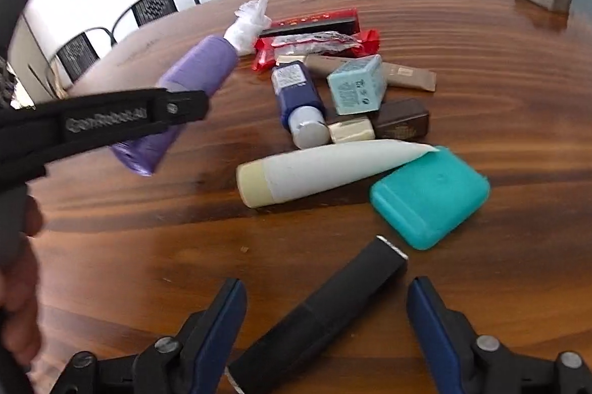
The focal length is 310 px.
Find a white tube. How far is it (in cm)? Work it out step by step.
Position in the image: (326, 171)
Opposite edges: (238, 188), (430, 145)
Size in the image = sqrt((430 - 238)**2 + (188 - 145)**2) = 197 px
True size ~ 9.8 cm
Depth = focal length * true size / size in the image = 310 * 9.8 / 197 = 15.4 cm
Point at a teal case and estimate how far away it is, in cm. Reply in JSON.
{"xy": [430, 198], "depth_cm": 13.5}
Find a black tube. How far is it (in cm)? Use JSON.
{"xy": [322, 318], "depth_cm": 11.0}
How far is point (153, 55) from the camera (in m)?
0.390
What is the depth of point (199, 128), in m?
0.227
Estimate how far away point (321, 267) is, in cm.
14.0
